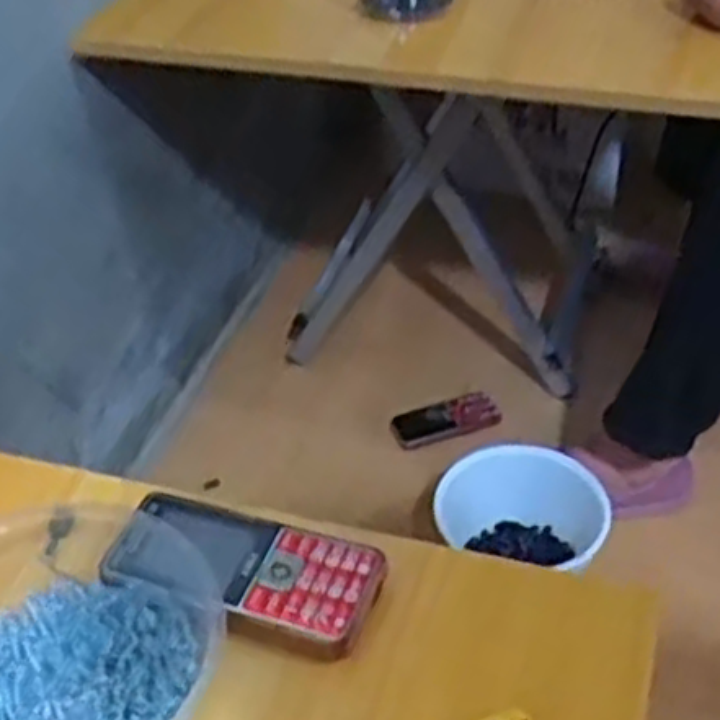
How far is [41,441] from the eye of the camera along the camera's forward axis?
41.62 inches

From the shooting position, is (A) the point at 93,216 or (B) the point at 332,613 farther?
(A) the point at 93,216

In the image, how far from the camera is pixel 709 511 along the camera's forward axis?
1221mm

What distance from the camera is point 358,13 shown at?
1066 millimetres

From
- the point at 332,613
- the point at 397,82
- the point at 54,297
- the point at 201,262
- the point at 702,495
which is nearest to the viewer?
the point at 332,613

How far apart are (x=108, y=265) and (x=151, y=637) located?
0.79 meters

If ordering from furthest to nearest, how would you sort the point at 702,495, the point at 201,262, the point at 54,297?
the point at 201,262 → the point at 702,495 → the point at 54,297

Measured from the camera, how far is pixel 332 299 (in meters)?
1.50

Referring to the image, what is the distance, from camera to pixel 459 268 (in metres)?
1.61

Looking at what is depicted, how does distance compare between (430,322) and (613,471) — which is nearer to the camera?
(613,471)

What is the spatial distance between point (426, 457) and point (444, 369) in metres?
0.17

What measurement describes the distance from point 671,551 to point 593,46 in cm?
55.4

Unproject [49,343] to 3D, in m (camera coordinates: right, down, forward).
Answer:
(-0.316, -0.016, 1.095)

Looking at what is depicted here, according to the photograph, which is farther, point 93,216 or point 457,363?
point 457,363

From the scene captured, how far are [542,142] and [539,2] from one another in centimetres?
59.7

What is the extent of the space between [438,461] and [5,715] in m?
0.87

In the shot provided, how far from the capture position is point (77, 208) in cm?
111.5

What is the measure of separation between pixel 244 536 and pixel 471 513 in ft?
2.31

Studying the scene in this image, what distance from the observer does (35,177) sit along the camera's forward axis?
104.9 cm

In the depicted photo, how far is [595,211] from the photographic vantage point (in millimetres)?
1728

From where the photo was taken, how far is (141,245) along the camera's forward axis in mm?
1249

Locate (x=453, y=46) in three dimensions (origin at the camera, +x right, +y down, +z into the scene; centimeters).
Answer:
(8.8, -29.8, 104.6)

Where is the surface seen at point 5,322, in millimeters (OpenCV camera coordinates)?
(-336, -35, 1023)
